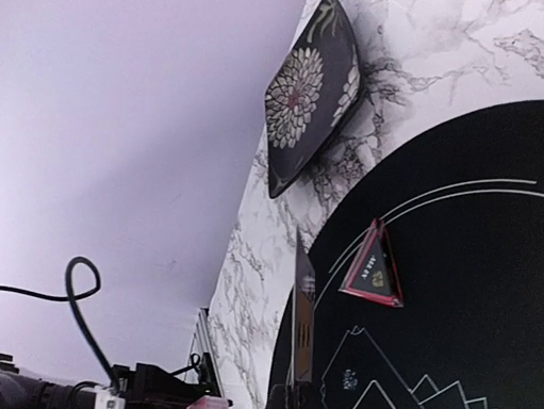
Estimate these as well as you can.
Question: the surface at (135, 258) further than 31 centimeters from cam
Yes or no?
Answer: yes

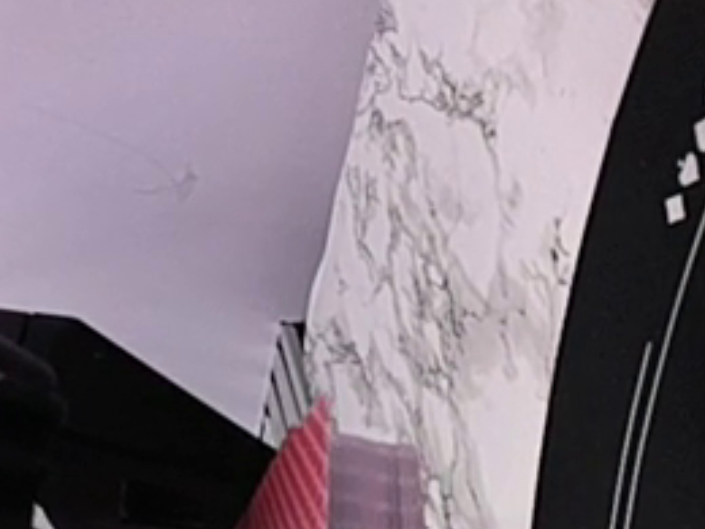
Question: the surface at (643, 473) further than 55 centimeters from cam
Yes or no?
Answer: no

